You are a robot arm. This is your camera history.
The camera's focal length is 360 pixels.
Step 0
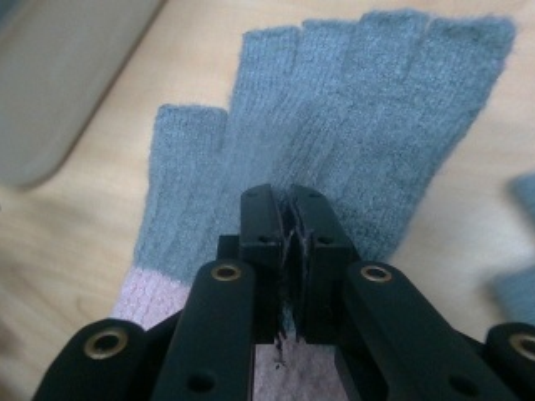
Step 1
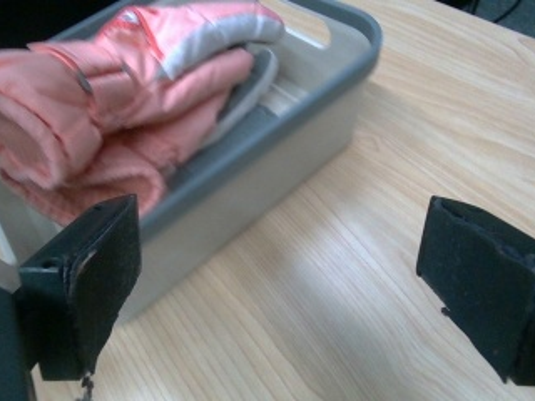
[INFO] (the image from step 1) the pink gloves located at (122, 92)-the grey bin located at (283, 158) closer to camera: The pink gloves
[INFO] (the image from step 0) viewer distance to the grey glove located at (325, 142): 10.5 cm
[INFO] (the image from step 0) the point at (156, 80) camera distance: 22.7 cm
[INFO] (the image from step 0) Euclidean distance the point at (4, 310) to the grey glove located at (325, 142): 18.2 cm
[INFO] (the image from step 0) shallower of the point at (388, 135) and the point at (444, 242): The point at (388, 135)
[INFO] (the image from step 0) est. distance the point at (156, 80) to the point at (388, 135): 17.2 cm
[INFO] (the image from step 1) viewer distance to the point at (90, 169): 18.9 cm
